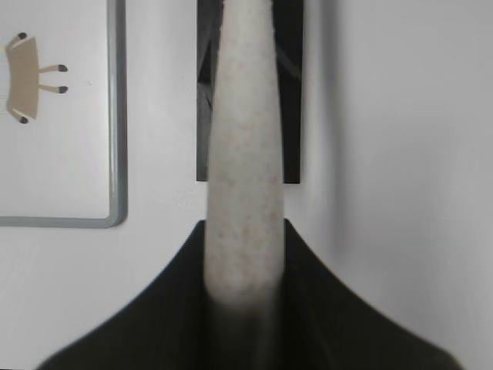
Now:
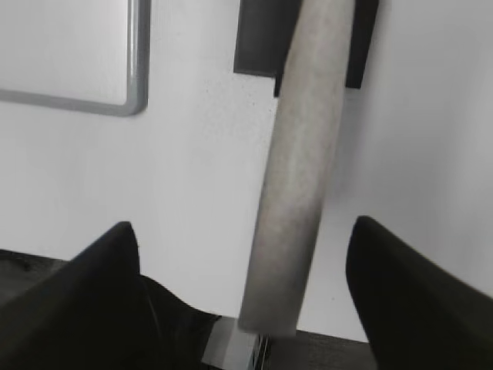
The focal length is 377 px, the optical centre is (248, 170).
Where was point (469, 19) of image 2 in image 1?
[374, 123]
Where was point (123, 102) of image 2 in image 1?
[107, 216]
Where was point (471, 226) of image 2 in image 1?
[420, 290]
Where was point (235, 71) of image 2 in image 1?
[197, 180]
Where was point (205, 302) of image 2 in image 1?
out of view
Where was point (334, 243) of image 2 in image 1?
hidden
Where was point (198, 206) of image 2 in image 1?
hidden
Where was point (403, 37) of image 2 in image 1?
[326, 141]
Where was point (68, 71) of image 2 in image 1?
[59, 195]
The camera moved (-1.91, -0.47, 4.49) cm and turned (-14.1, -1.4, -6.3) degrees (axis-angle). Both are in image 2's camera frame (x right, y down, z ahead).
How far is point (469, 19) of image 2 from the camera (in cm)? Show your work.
Same point in image 1: (374, 123)
Lens distortion: small
Without the rotation = (374, 123) rotated by (14.1, 1.4, 6.3) degrees = (402, 39)
Disparity in x = 402 − 469 = -67 px
Pixels from centre = 402 − 248 = 154 px
Depth = (focal length × move right − pixels from centre × move ahead) ÷ disparity = (377 × (-1.91) − 154 × 4.49) ÷ (-67) = (-720.07 − 691.46) ÷ (-67) = -1411.53 ÷ (-67) = 21.1 cm
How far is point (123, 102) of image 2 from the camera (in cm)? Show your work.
Same point in image 1: (107, 216)
Lens distortion: small
Without the rotation = (107, 216) rotated by (14.1, 1.4, 6.3) degrees = (118, 108)
Disparity in y = 108 − 102 = 6 px, too small to triangulate
Depth ≈ 24.7 cm
